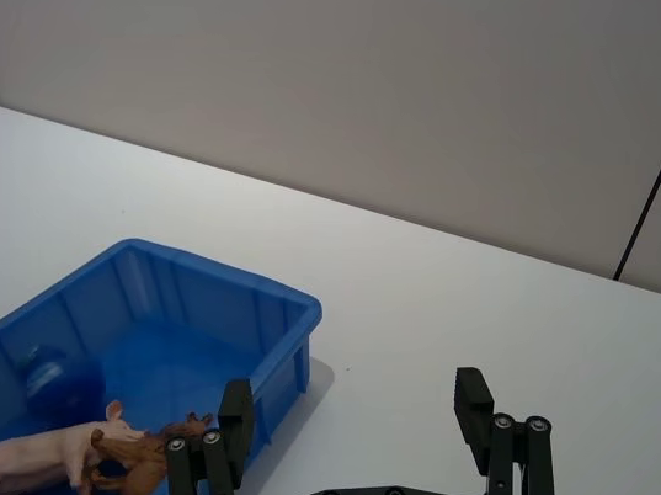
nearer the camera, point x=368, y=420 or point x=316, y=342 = Point x=368, y=420
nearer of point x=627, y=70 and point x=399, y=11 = Point x=627, y=70
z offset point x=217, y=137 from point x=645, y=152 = 24.4cm
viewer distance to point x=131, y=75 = 65.3cm
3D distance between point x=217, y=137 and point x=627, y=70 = 45.4cm
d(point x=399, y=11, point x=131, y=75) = 39.3cm
